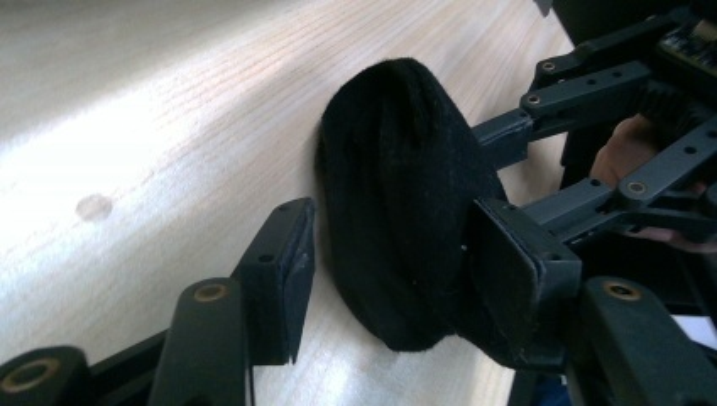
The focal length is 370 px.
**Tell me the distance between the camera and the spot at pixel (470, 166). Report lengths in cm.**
9.6

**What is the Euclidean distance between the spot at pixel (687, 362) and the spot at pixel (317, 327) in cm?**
8.1

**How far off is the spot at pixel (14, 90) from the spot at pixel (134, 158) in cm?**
2.5

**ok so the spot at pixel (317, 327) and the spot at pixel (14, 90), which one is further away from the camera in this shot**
spot at pixel (317, 327)

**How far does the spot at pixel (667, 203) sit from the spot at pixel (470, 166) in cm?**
7.3

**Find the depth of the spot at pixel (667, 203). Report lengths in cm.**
11.7

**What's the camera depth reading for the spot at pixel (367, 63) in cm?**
15.1

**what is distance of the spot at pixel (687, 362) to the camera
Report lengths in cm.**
4.8

